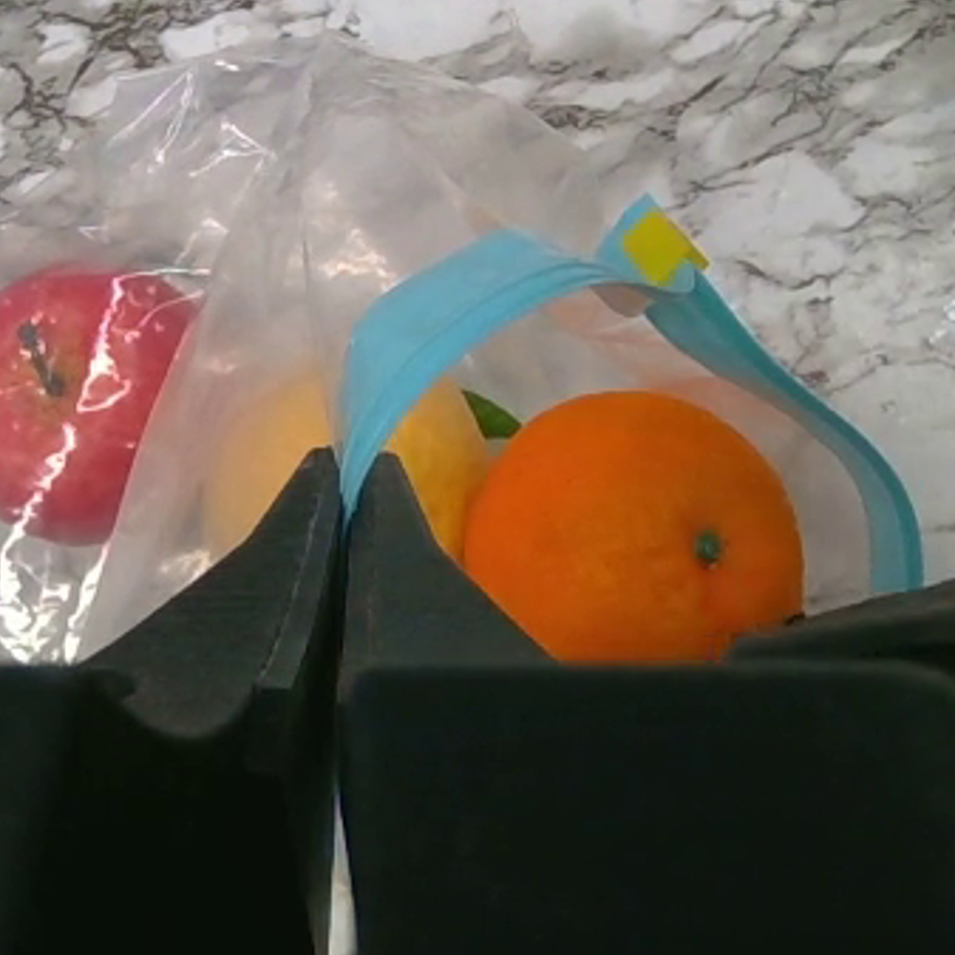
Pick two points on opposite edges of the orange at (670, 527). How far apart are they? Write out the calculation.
Actual size ≈ 7.1 cm
Endpoints: (468, 527), (797, 527)
Size in pixels = 797 − 468 = 329 px
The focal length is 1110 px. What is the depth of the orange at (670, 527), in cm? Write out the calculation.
Distance = focal length × actual size / size in pixels = 1110 × 7.1 / 329 = 24.0 cm
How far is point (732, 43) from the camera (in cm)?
34.5
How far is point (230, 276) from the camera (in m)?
0.340
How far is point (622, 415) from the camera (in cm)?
24.2
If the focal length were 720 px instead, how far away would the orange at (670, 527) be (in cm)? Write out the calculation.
Distance = focal length × actual size / size in pixels = 720 × 7.1 / 329 = 15.5 cm
